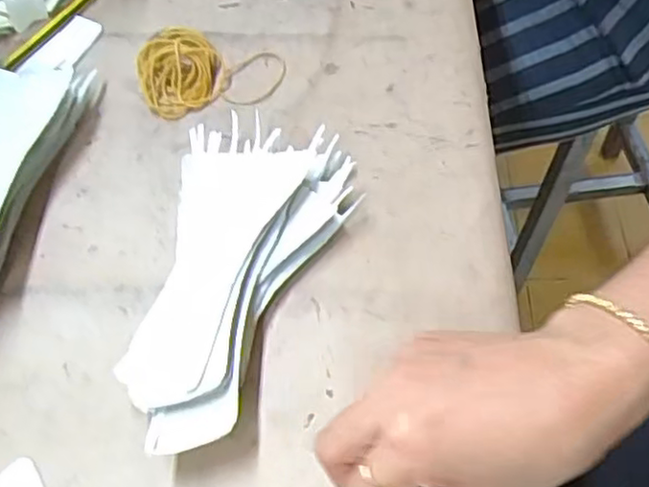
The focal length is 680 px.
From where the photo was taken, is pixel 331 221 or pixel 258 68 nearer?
pixel 331 221

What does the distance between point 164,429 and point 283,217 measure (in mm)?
135

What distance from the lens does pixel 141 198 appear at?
428 mm

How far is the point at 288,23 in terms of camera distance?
51.0 cm

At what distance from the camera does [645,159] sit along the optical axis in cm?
124.0

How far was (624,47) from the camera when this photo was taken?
67.7 centimetres

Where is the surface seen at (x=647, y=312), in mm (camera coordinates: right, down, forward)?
(129, 27, 272)

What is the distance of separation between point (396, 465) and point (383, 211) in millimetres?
192

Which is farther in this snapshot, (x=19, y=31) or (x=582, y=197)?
(x=582, y=197)

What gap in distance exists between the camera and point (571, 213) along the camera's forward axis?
130.4 cm

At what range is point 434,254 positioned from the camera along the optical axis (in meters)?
0.40

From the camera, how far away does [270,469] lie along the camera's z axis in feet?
1.10

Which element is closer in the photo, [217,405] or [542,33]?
[217,405]

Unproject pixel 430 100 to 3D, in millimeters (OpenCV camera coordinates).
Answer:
(73, -98, 466)

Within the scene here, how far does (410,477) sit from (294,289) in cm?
15.3

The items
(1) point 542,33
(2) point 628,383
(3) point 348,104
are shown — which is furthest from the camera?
(1) point 542,33

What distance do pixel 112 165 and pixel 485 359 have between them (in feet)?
0.93

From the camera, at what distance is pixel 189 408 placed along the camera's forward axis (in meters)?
0.33

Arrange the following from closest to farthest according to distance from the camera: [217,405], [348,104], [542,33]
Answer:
[217,405], [348,104], [542,33]

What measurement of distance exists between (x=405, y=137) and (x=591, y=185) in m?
0.87

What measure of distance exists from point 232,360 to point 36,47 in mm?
306

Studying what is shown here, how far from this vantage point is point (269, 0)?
0.52 m

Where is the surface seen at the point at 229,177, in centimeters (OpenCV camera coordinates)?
(-5.6, -3.9, 40.6)
